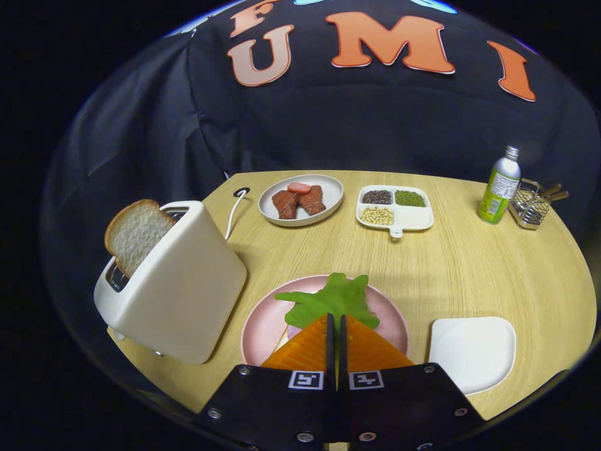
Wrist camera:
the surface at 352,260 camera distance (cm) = 32.2
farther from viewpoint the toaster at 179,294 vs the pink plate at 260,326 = pink plate
